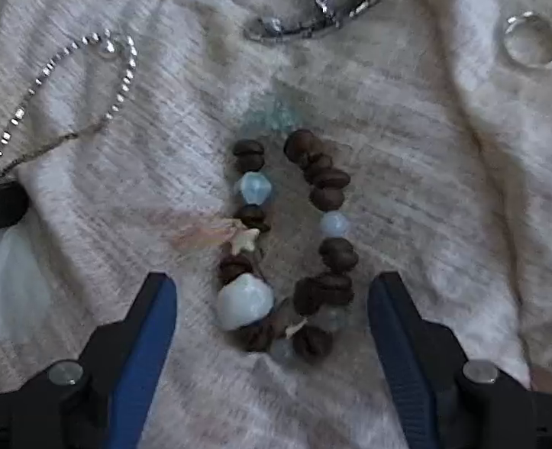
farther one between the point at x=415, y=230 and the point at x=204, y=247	point at x=204, y=247
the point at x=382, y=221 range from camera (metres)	0.128
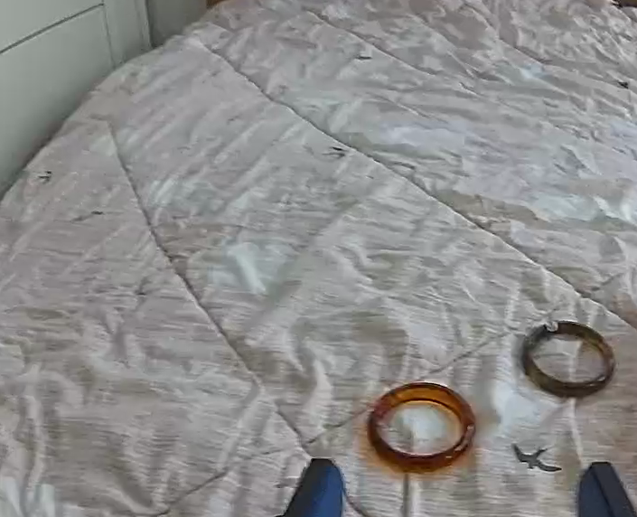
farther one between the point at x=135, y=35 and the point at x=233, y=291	point at x=135, y=35
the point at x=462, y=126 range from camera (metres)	0.790
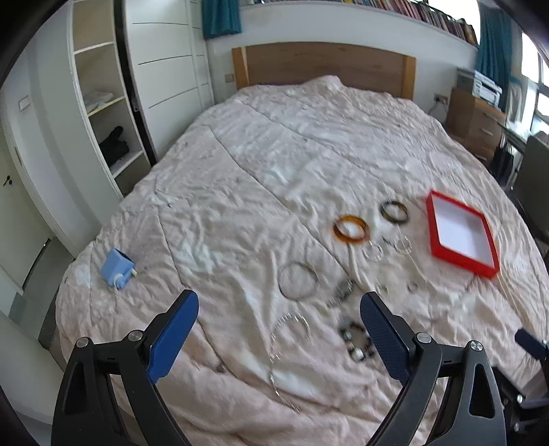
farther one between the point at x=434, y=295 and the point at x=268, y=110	point at x=268, y=110
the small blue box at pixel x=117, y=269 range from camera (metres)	0.370
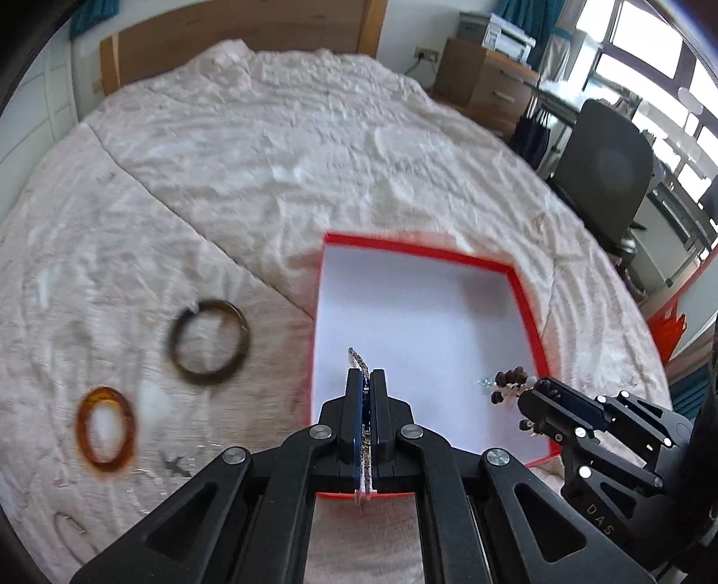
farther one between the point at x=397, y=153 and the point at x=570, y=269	point at x=397, y=153
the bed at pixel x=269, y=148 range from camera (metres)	0.382
